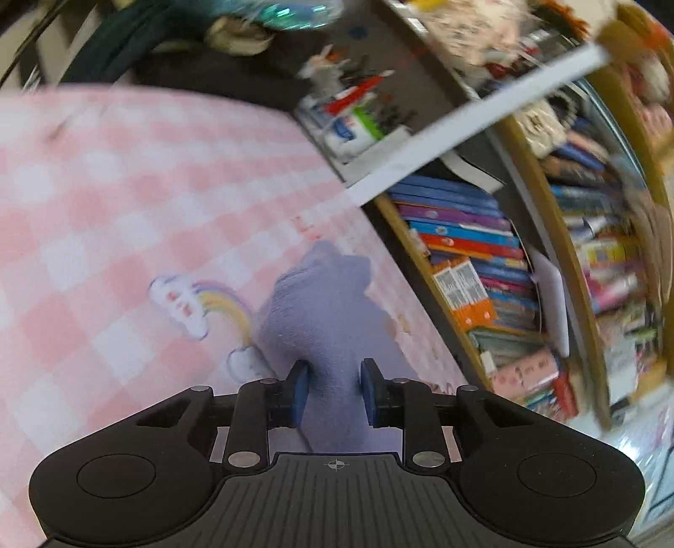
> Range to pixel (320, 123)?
56.7 cm.
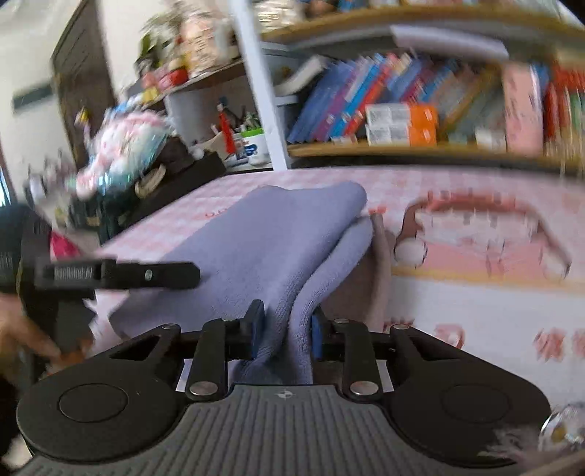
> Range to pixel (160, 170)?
62.7 cm.
